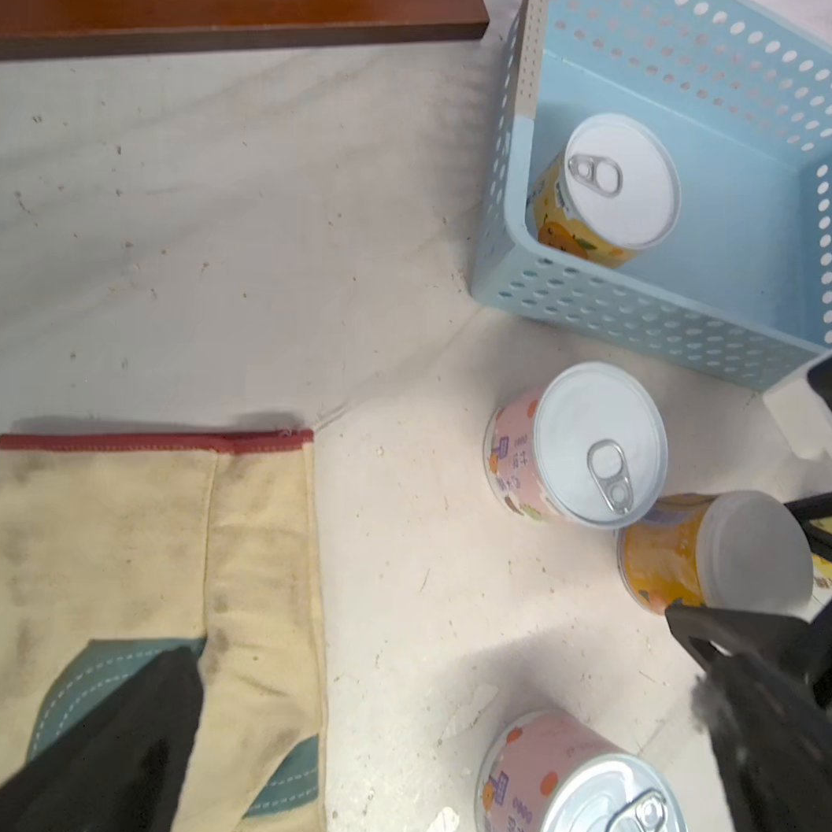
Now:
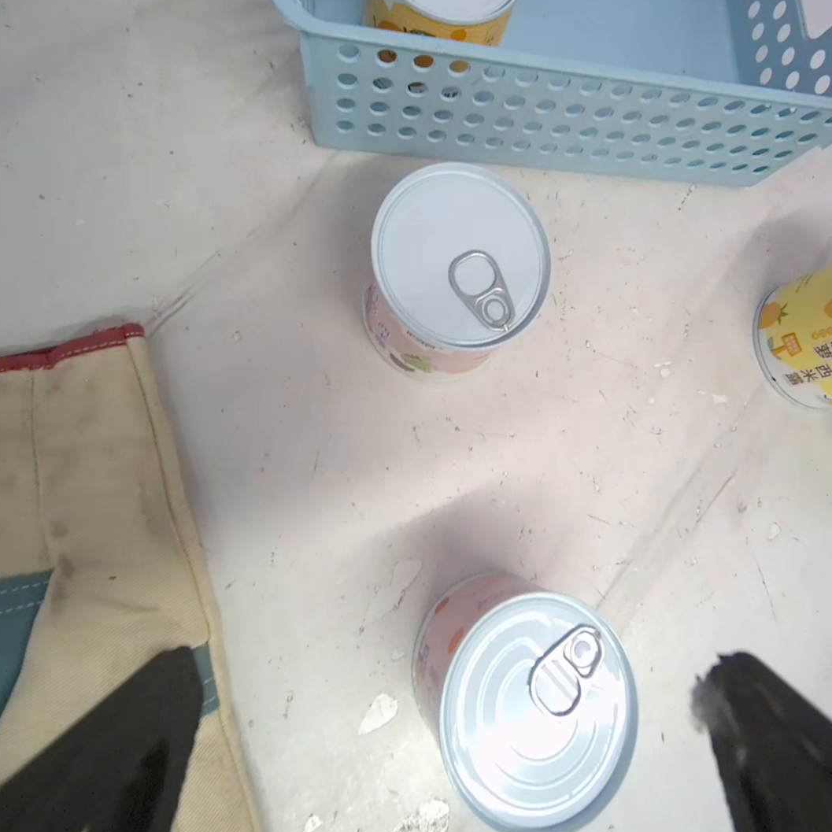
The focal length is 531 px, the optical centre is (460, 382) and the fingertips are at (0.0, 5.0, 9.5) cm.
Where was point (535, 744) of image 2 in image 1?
out of view
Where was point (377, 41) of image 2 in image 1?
[568, 263]
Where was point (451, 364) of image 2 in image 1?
[561, 523]
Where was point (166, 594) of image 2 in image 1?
[296, 682]
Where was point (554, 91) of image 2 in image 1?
[679, 317]
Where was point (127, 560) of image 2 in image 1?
[271, 644]
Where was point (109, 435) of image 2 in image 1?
[273, 526]
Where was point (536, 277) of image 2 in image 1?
[654, 474]
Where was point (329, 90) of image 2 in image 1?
[510, 275]
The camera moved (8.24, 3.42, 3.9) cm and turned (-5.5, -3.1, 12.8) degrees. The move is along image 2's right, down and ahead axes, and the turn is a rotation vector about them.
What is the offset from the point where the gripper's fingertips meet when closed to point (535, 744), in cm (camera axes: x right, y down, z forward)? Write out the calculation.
Same point in image 1: out of view, so can't triangulate
Depth by eye ≈ 18.5 cm
Right of the camera ≈ 2.6 cm
Down from the camera ≈ 11.8 cm
Offset = (right, down, depth) - fingertips = (2.6, 11.8, 18.5) - (0.0, 5.0, 9.5) = (2.6, 6.8, 9.0) cm
Between the fingers? no
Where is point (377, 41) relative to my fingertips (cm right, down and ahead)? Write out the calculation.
Same point in image 1: (568, 263)
Lens distortion: small
Without the rotation = (568, 263) rotated by (5.5, 3.1, -12.8) degrees = (565, 181)
Shift in x = 565 - 377 = 188 px
Pixels from centre = 565 - 460 = 105 px
Depth = (focal length · move right - pixels from centre · move ahead) / shift = (531 · 8.24 - 105 · 3.9) / 188 = (4375.44 - 409.5) / 188 = 3965.94 / 188 = 21.1 cm
Right of the camera ≈ -3.3 cm
Down from the camera ≈ -12.7 cm
Offset = (right, down, depth) - fingertips = (-3.3, -12.7, 21.1) - (0.0, 5.0, 9.5) = (-3.3, -17.7, 11.6) cm
Between the fingers? no
